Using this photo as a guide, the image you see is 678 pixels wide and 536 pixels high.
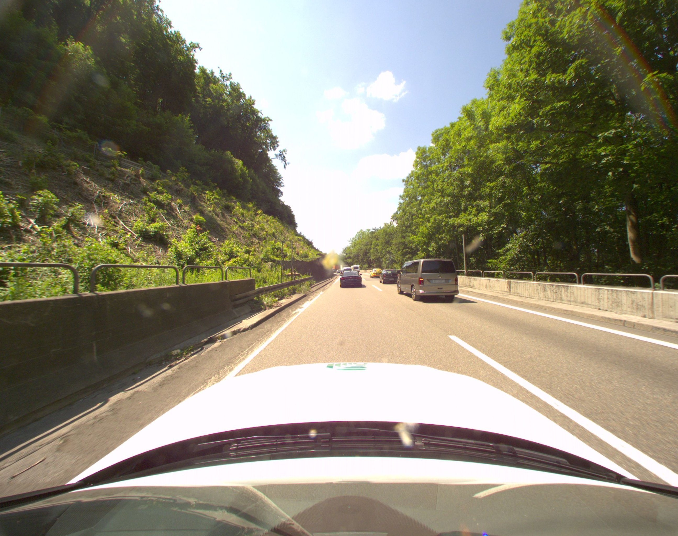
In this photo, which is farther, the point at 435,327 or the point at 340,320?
the point at 340,320

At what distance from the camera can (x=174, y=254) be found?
42.3 ft

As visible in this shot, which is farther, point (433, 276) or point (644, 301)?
point (433, 276)

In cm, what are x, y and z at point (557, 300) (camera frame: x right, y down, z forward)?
(796, 125, 944)

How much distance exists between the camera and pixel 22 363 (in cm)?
264

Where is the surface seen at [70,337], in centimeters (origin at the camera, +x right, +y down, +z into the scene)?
(-332, 85, 309)

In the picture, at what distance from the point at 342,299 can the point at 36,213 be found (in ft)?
43.6

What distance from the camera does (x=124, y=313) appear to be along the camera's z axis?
12.8 feet

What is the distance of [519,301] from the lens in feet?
34.4

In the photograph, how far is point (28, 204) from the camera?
431 inches

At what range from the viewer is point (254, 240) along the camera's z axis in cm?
2746

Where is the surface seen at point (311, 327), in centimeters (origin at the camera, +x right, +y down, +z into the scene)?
(-89, 165, 695)

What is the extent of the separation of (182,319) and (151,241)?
1249 cm

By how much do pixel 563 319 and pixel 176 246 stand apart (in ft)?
62.8

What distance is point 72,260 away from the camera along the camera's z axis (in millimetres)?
8775

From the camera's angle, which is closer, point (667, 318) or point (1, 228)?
point (667, 318)

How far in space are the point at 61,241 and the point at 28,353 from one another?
945cm

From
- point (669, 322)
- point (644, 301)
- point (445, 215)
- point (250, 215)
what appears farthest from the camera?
point (250, 215)

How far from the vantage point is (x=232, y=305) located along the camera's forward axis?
303 inches

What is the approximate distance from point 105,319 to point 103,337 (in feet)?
0.82

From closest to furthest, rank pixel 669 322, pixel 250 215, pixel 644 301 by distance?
pixel 669 322, pixel 644 301, pixel 250 215

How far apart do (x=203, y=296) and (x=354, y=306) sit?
19.8ft

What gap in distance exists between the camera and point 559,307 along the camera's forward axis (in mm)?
8568
